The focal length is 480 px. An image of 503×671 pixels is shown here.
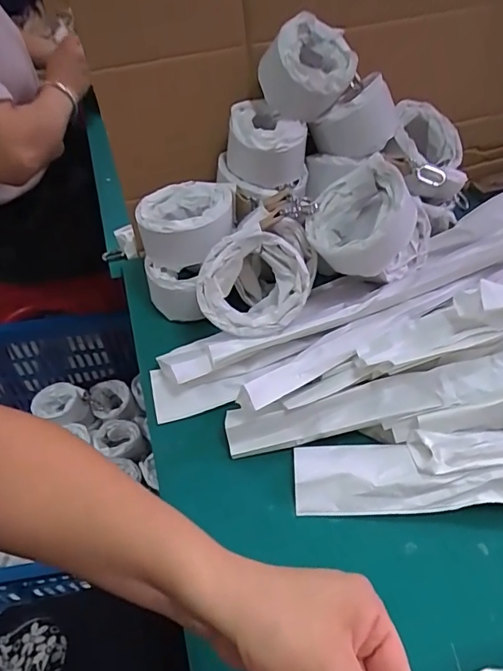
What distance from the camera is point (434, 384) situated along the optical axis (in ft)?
1.305

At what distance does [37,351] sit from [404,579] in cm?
90.0

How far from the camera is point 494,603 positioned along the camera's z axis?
343mm

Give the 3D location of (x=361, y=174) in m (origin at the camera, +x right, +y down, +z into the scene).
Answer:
(0.102, -0.149, 0.447)

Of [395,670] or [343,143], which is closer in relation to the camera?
[395,670]

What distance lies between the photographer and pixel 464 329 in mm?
411

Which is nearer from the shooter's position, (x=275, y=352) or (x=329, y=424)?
(x=329, y=424)

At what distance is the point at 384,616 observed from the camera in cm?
24.1

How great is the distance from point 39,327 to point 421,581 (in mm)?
856

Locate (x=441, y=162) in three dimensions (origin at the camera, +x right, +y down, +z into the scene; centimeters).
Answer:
(21.7, -19.8, 55.2)

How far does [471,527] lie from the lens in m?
0.370

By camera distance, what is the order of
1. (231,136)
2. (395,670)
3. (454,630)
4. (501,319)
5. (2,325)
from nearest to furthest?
(395,670) → (454,630) → (501,319) → (231,136) → (2,325)

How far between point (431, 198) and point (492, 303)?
0.246 m

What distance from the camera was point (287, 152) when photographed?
0.471m

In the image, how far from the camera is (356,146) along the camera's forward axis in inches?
20.03

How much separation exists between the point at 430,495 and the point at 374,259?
0.208m

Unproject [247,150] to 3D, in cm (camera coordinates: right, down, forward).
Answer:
(-0.4, -18.5, 48.3)

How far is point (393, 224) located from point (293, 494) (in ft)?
0.800

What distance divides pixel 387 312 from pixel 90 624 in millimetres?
616

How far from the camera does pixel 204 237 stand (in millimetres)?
474

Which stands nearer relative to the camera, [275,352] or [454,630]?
[454,630]

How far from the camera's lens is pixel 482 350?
40.3 cm

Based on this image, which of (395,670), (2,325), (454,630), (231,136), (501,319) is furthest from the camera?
(2,325)
